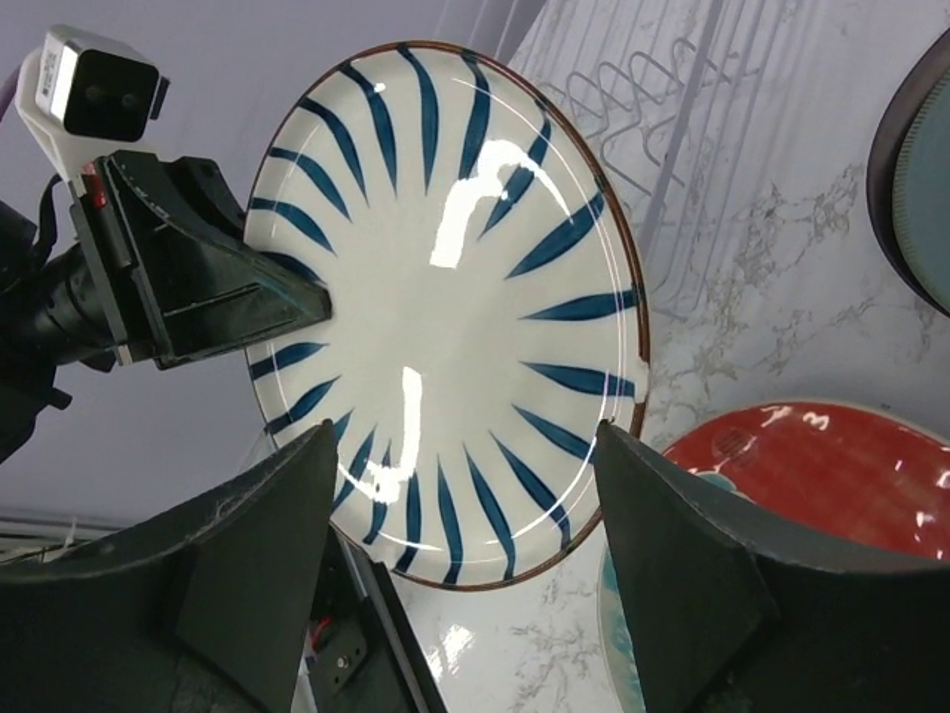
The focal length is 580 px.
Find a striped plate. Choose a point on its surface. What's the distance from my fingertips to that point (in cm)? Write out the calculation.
Where the fingertips would meet: at (464, 439), depth ≈ 14.9 cm
Striped plate: at (423, 186), depth ≈ 21.2 cm
Forward = object depth - fingertip depth = 21.2 - 14.9 = 6.3 cm
Right of the fingertips ≈ -1.6 cm
Down from the fingertips ≈ -8.3 cm
Total distance = √(forward² + right² + down²) = √(6.3² + (-1.6)² + (-8.3)²) = 10.5 cm
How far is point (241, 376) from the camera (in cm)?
79.2
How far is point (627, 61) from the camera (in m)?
0.521
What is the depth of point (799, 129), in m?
0.381
